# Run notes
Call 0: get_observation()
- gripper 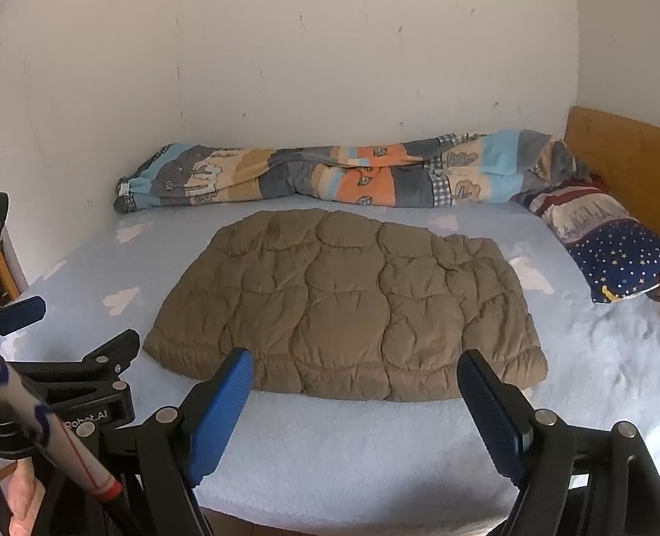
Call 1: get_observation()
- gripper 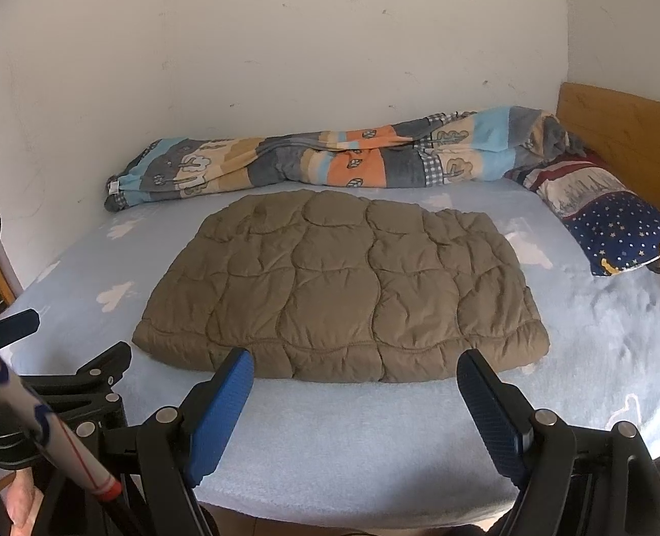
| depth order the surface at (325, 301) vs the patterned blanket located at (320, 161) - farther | patterned blanket located at (320, 161) |
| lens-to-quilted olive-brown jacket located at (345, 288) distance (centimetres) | 35.2 |
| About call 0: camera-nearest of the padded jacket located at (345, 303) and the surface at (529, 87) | padded jacket located at (345, 303) |
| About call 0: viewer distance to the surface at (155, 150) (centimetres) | 122.5 |
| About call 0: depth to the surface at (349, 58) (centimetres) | 114.1 |
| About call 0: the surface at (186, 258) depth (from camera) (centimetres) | 70.3 |
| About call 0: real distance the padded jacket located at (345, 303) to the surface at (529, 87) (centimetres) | 142.3 |
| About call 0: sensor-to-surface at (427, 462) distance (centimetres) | 29.4 |
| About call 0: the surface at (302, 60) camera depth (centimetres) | 116.7 |
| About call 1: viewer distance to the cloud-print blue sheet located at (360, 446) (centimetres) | 29.9 |
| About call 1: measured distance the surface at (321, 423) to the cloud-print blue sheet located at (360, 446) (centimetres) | 5.3 |
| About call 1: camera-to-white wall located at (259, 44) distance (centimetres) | 111.6 |
